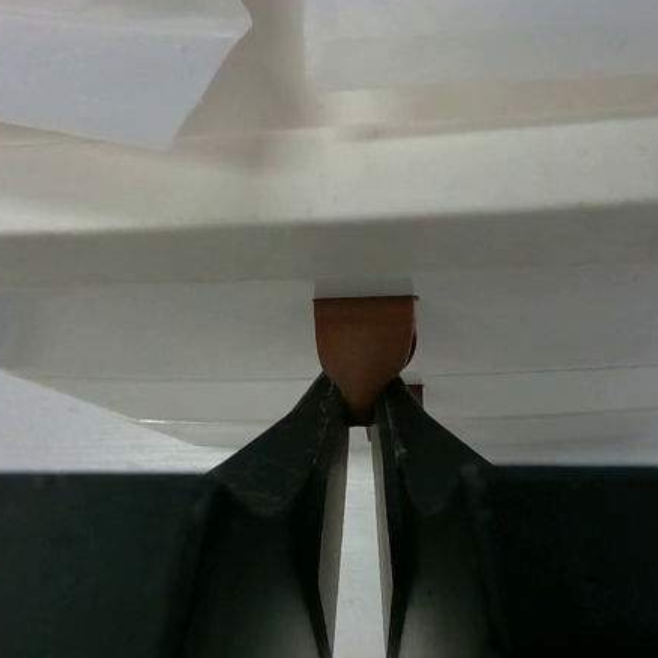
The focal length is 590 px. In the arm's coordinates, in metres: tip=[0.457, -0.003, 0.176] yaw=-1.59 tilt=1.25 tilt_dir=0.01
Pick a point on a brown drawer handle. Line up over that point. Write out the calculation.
Brown drawer handle: at (364, 343)
Going straight down, the gripper lands at: (358, 377)
Gap right in the image ~ 0.004 m
Gap up in the image ~ -0.001 m
Image right, in the arm's axes = (cos(yaw), sin(yaw)) = (cos(-1.59), sin(-1.59)) = (-0.019, -1.000)
Image up, in the arm's axes = (-sin(yaw), cos(yaw)) = (1.000, -0.019)
Move = gap right * image right + gap up * image up = 0.004 * (-0.019, -1.000) + (-0.001) * (1.000, -0.019) = (-0.001, -0.004) m
Goal = tip + move = (0.457, -0.003) + (-0.001, -0.004) = (0.456, -0.007) m
Length of the move = sqrt((-0.001)**2 + (-0.004)**2) = 0.004 m
Lined up to begin with (within 0.02 m)? 0.004 < 0.02, so yes
